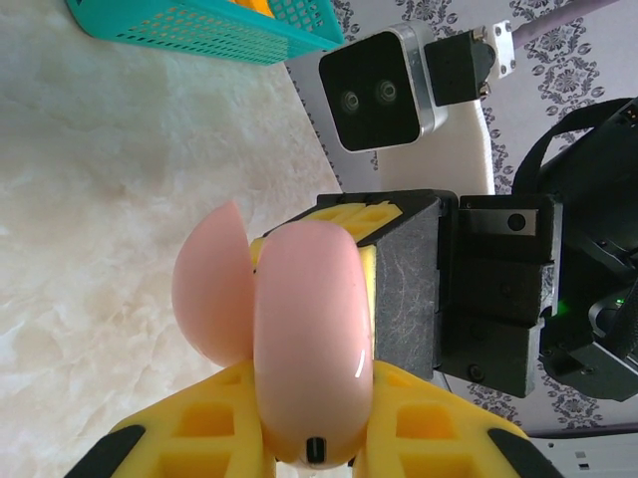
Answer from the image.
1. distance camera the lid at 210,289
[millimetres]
85
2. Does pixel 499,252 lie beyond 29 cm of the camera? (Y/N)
N
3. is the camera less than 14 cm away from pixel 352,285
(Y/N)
Y
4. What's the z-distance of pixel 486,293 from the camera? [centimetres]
13.6
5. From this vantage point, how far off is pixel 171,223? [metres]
0.312
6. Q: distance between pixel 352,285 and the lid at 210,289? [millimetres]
35
